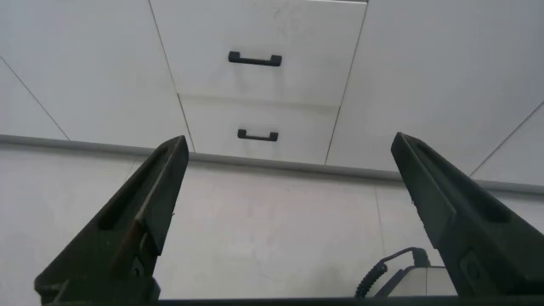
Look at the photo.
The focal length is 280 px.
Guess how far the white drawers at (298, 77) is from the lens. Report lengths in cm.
56.9 centimetres
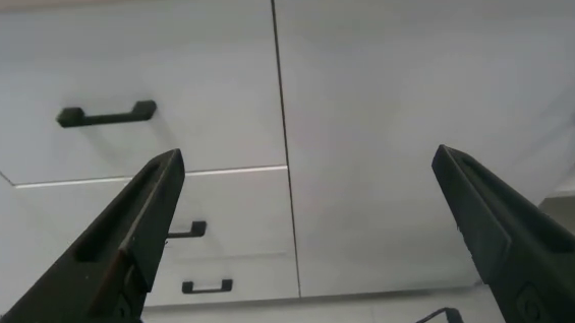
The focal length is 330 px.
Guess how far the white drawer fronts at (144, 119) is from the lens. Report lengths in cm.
34.2 centimetres
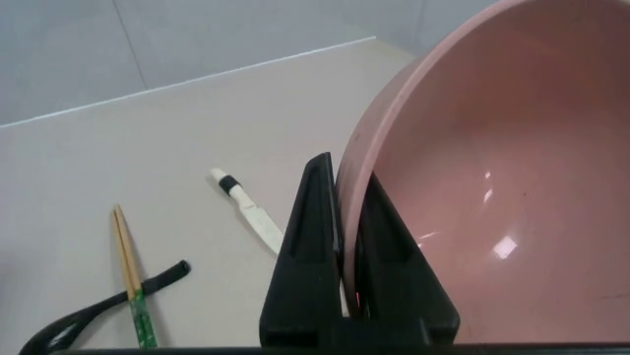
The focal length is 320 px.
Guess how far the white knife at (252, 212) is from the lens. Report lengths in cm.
42.5 centimetres
